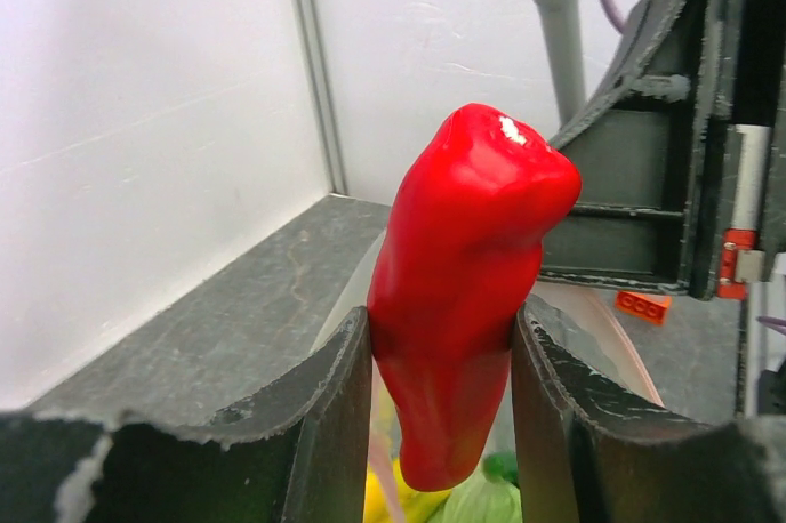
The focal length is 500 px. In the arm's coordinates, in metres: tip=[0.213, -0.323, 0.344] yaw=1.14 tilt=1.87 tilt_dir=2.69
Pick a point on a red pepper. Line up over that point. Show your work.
Red pepper: at (488, 192)
Going straight down, the gripper lands: below the image
Offset right in the image ≈ 0.013 m
Offset up in the image ≈ -0.021 m, ignoring height (the point only appears above the landing spot because of the viewpoint)
Image right, in the arm's axes = (cos(yaw), sin(yaw)) = (cos(1.14), sin(1.14)) = (0.418, 0.909)
Image up, in the arm's axes = (-sin(yaw), cos(yaw)) = (-0.909, 0.418)
Move = offset right * image right + offset up * image up = 0.013 * (0.418, 0.909) + (-0.021) * (-0.909, 0.418) = (0.025, 0.003) m
Goal = tip + move = (0.213, -0.323) + (0.025, 0.003) = (0.238, -0.320) m
Length of the move = sqrt(0.025^2 + 0.003^2) = 0.025 m
Lined up before moving (within 0.02 m)? 0.025 >= 0.02, so no
